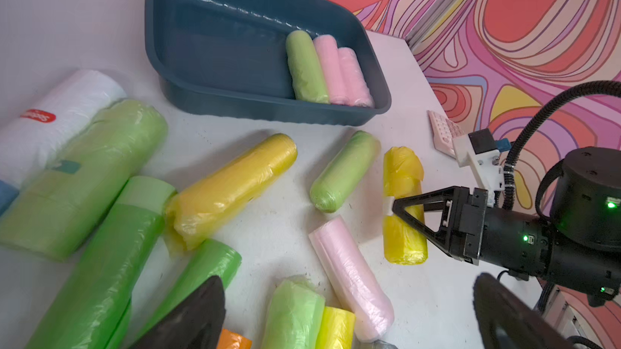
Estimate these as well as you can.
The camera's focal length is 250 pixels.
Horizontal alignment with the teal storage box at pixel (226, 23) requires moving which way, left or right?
Left.

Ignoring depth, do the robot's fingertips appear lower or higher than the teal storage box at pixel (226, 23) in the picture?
Lower.

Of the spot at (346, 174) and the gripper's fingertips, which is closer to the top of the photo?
The spot at (346, 174).

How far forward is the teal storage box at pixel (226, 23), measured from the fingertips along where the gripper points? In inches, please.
15.5in.

